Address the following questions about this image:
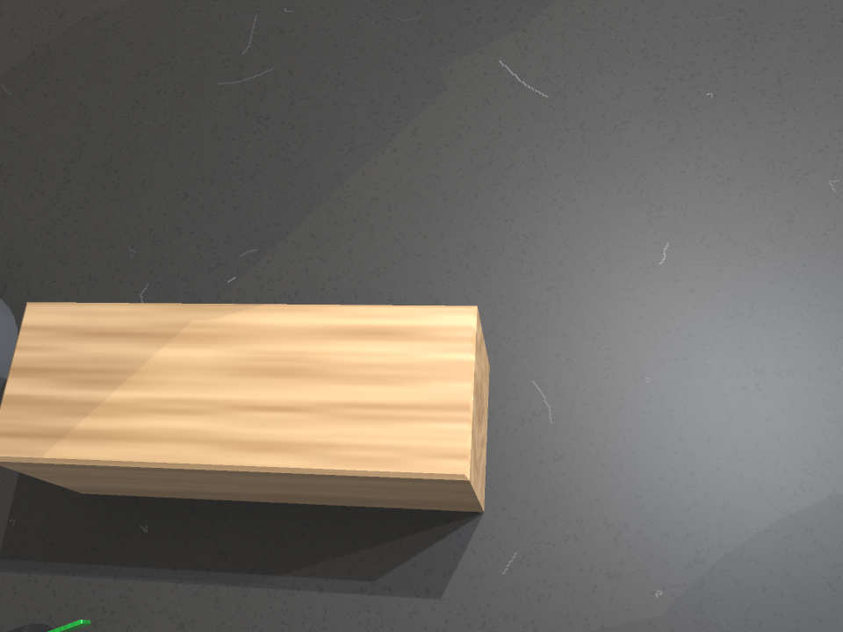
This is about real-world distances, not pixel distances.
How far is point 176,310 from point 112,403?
3.6cm

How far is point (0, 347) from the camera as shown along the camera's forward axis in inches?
13.44

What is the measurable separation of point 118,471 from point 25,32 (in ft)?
0.865

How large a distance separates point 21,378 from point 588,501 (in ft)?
0.648

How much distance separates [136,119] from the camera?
0.389m

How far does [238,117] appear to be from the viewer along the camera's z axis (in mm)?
381

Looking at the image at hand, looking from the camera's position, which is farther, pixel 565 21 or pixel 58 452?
pixel 565 21

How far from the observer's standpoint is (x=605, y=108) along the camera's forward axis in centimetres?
35.6

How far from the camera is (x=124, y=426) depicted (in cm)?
26.4

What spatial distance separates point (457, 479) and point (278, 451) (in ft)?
0.180

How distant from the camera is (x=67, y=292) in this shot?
359 mm

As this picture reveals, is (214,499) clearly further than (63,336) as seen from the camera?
Yes

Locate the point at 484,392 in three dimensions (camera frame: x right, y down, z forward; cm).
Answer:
(2.2, 2.7, 29.5)

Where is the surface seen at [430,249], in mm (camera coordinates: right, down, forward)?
(4, -27, 343)

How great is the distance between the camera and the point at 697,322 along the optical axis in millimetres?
315

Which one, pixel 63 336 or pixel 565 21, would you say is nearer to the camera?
pixel 63 336

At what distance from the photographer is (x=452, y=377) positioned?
0.254 m
